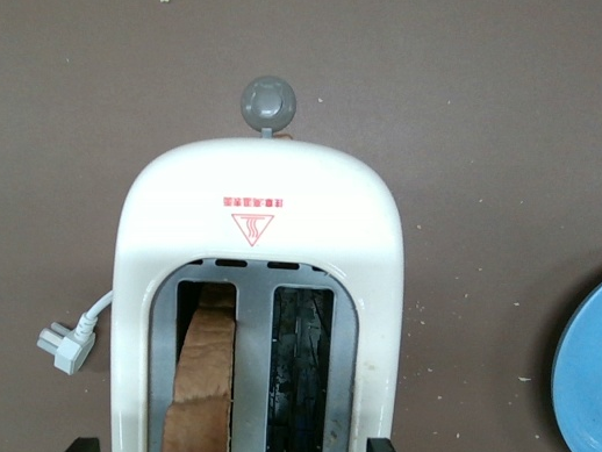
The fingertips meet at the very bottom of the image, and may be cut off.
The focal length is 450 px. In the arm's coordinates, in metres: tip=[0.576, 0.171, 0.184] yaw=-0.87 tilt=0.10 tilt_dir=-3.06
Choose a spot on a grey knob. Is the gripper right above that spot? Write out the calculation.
Grey knob: at (267, 98)
Spot straight below the gripper: (234, 447)
Error right in the image ≈ 0.012 m
Error up in the image ≈ 0.132 m
Image right, in the arm's axes = (cos(yaw), sin(yaw)) = (cos(-0.87), sin(-0.87)) = (0.645, -0.764)
Image up, in the arm's axes = (-sin(yaw), cos(yaw)) = (0.764, 0.645)
Move = error right · image right + error up · image up = 0.012 · (0.645, -0.764) + 0.132 · (0.764, 0.645) = (0.109, 0.076) m
Goal = tip + move = (0.576, 0.171) + (0.109, 0.076) = (0.685, 0.247) m
Length of the move = √(0.109² + 0.076²) = 0.133 m
Lined up (within 0.02 m)? 0.133 ≥ 0.02, so no
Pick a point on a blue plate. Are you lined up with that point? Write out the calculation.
Blue plate: at (590, 385)
Spot straight below the gripper: (234, 447)
Error right in the image ≈ 0.250 m
Error up in the image ≈ -0.056 m (as if seen from straight overhead; perspective puts the point's pixel above the landing spot)
Image right, in the arm's axes = (cos(yaw), sin(yaw)) = (cos(-0.87), sin(-0.87)) = (0.645, -0.764)
Image up, in the arm's axes = (-sin(yaw), cos(yaw)) = (0.764, 0.645)
Move = error right · image right + error up · image up = 0.250 · (0.645, -0.764) + (-0.056) · (0.764, 0.645) = (0.118, -0.227) m
Goal = tip + move = (0.576, 0.171) + (0.118, -0.227) = (0.694, -0.056) m
Length of the move = √(0.118² + (-0.227)²) = 0.256 m
Lined up (within 0.02 m)? 0.256 ≥ 0.02, so no
